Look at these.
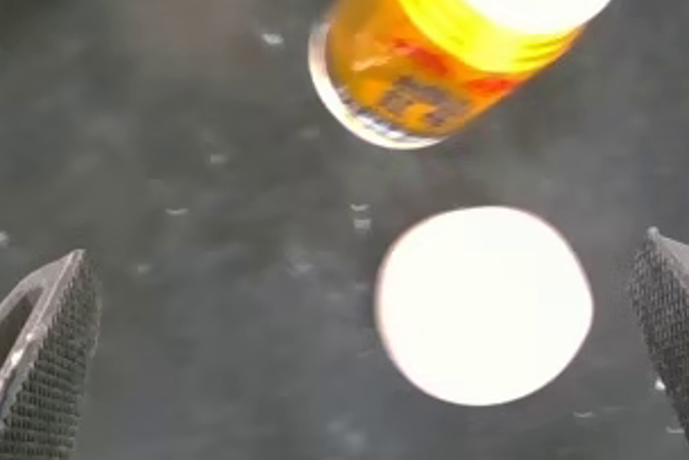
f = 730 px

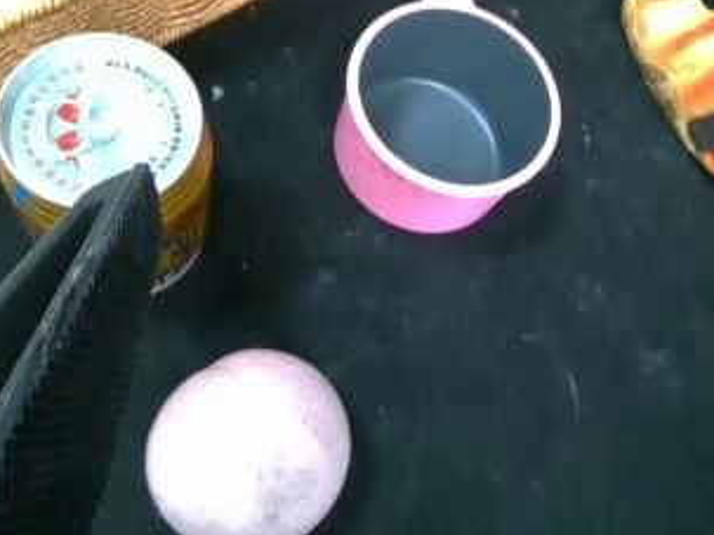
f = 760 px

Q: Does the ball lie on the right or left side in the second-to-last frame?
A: Right
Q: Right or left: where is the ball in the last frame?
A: Left
